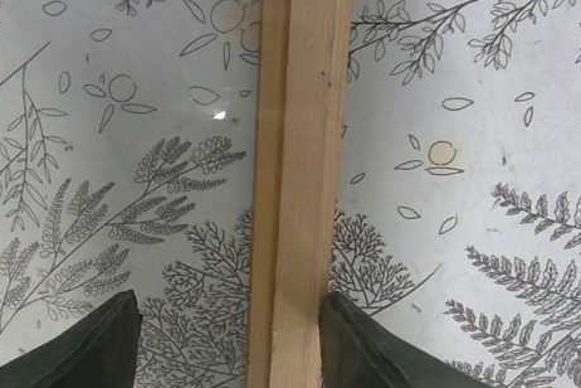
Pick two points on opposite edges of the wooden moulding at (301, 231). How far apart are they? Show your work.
Physical span ≈ 2.2 cm
Edge pixels: (253, 229), (331, 233)
Span in pixels = √((331 − 253)² + (233 − 229)²) = 78 px
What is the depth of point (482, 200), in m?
0.157
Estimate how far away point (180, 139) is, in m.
0.162
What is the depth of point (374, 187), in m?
0.159
